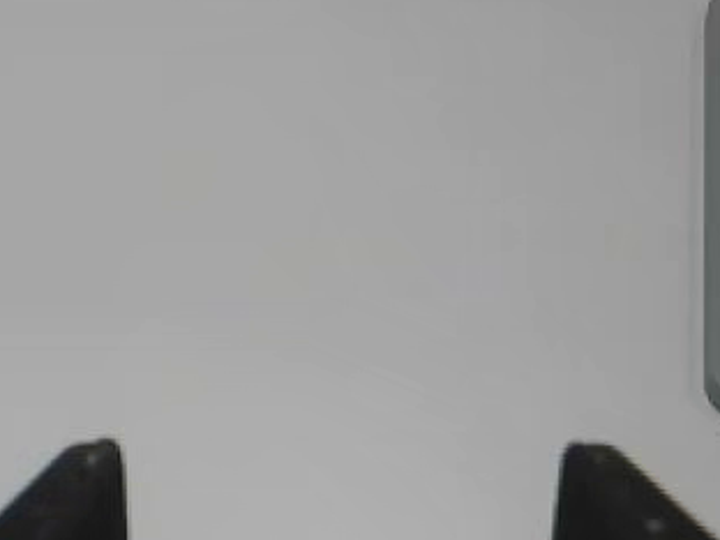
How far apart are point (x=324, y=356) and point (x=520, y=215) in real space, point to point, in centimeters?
They're about 10.4 cm apart.

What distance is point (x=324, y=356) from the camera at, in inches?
It's about 16.7 in away.

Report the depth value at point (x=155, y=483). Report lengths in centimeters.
I'd say 39.3 cm.

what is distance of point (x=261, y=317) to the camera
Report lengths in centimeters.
I'd estimate 43.6 cm.

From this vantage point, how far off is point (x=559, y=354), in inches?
Its depth is about 16.5 in.

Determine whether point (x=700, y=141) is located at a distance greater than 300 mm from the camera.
yep

